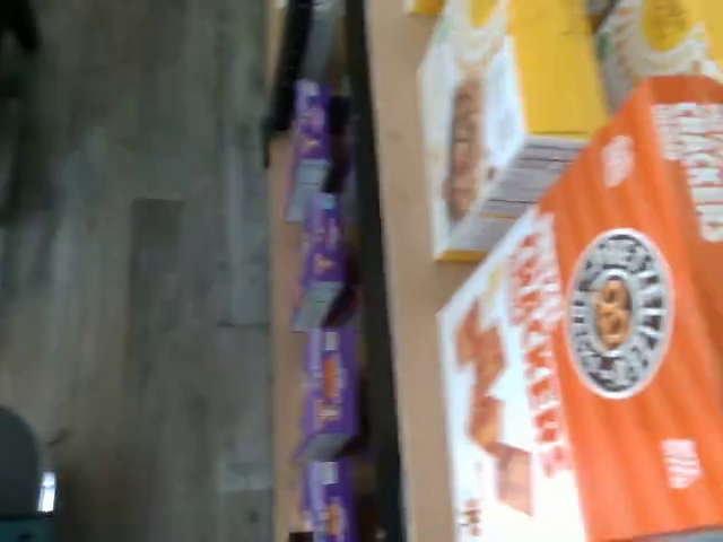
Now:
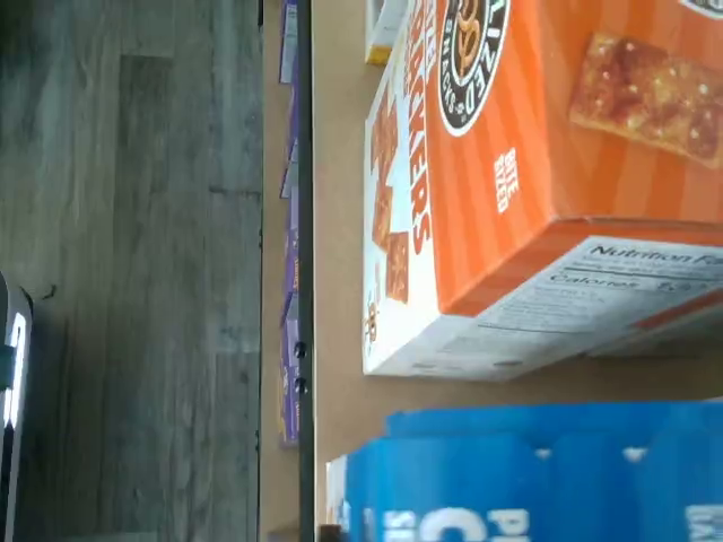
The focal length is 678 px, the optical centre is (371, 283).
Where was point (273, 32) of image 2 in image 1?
[281, 175]
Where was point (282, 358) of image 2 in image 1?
[301, 500]
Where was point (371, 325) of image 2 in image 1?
[470, 519]
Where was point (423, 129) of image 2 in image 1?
[548, 368]
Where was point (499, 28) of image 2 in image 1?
[659, 332]
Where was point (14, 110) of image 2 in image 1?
[26, 253]
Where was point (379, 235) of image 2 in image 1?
[478, 437]
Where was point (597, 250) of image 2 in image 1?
out of view
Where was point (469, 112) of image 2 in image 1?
[620, 383]
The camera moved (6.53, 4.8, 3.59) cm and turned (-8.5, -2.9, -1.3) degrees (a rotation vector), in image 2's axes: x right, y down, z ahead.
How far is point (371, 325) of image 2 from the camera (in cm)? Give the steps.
Same point in image 1: (470, 519)
Lens distortion: small
Corrected for the turn = (470, 519) rotated by (8.5, 2.9, 1.3) degrees = (497, 415)
Shift in x = 497 - 371 = 126 px
Pixels from centre = 497 - 371 = 126 px
Depth = (focal length * move right - pixels from centre * move ahead) / shift = (678 * 6.53 - 126 * 3.59) / 126 = (4427.34 - 452.34) / 126 = 3975 / 126 = 31.5 cm
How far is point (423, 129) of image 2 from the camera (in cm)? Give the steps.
Same point in image 1: (548, 368)
Lens distortion: small
Corrected for the turn = (548, 368) rotated by (8.5, 2.9, 1.3) degrees = (583, 272)
Shift in x = 583 - 423 = 160 px
Pixels from centre = 583 - 371 = 212 px
Depth = (focal length * move right - pixels from centre * move ahead) / shift = (678 * 6.53 - 212 * 3.59) / 160 = (4427.34 - 761.08) / 160 = 3666.26 / 160 = 22.9 cm
